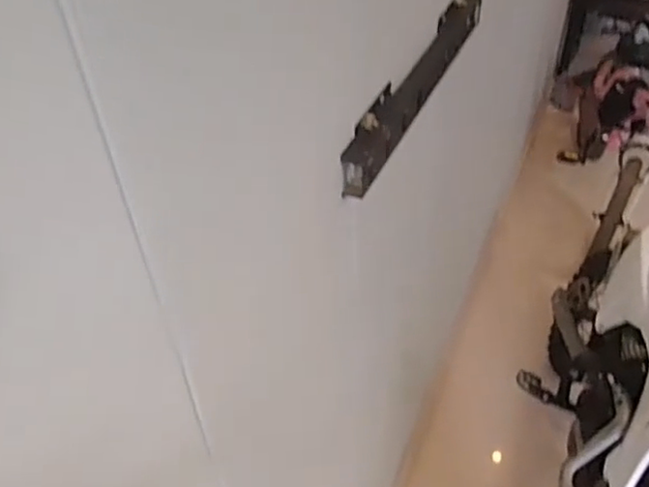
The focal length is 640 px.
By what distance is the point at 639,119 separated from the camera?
2.05 metres

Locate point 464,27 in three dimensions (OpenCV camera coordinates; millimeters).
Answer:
(191, -293, 859)

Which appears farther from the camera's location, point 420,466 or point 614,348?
point 420,466

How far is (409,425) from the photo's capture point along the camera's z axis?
1576 millimetres

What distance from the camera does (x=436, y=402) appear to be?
5.321 ft

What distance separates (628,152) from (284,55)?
1694 mm

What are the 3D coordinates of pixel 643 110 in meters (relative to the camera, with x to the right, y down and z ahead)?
(1.039, -0.431, 2.047)

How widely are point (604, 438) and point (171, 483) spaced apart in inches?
39.02

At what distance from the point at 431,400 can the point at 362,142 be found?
1.13 meters

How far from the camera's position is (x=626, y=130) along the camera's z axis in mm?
2295

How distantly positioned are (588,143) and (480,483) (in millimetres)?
1504

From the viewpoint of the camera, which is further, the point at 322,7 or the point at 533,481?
the point at 533,481

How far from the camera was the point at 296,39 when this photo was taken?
25.06 inches

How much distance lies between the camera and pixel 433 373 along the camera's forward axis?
1.66 meters

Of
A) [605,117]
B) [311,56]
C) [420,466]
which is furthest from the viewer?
[605,117]

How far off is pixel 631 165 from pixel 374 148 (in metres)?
1.61

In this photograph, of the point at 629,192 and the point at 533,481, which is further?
the point at 629,192

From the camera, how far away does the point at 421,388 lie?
1.63m

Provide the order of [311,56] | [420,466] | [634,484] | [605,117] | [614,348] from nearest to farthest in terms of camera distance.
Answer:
[311,56]
[634,484]
[614,348]
[420,466]
[605,117]

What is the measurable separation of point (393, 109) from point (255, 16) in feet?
0.58

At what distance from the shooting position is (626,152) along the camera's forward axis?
2.00 metres

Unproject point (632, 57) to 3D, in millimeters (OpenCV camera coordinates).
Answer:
(1144, -691, 2340)

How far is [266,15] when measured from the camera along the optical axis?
63.1cm
